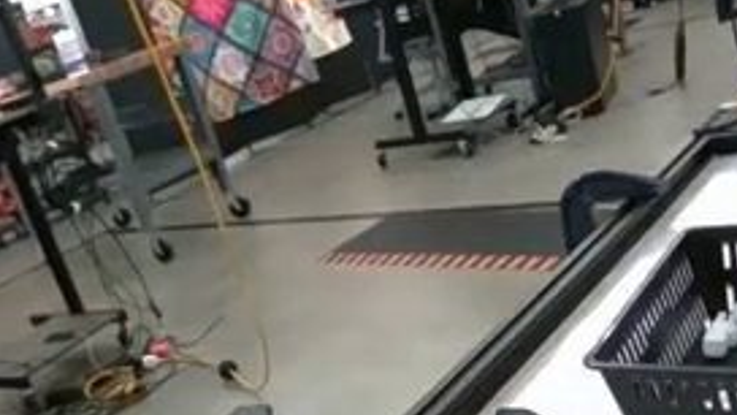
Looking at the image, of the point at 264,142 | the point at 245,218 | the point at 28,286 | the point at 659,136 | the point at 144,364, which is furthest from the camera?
the point at 264,142

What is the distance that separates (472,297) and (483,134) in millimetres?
2077

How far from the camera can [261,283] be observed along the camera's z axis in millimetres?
3698

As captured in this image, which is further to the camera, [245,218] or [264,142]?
[264,142]

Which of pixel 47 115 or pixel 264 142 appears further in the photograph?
pixel 264 142

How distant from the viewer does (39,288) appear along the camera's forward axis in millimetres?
4214

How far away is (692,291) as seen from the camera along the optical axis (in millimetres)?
476

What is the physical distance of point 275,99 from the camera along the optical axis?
6191 mm

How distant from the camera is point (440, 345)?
2664mm

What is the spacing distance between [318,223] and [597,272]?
3.704 m

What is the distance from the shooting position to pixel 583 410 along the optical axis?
0.445 m

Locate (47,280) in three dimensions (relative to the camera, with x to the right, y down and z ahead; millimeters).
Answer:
(-1630, 370, 4334)

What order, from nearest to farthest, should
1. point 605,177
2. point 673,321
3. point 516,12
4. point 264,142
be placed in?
1. point 673,321
2. point 605,177
3. point 516,12
4. point 264,142

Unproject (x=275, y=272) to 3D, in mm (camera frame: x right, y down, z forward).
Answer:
(-406, 283, 3756)

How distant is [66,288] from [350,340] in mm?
1340

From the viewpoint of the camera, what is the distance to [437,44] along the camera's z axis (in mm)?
5268

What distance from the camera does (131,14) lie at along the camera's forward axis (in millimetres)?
4987

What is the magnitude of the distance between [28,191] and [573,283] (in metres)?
3.226

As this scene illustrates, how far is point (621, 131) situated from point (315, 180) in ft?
5.805

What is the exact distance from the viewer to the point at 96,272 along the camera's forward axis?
14.095 feet

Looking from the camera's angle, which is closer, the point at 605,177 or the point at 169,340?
the point at 605,177

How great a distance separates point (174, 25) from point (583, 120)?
8.901ft

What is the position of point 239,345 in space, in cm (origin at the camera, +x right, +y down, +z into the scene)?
(-46.5, 49.8, 310.4)
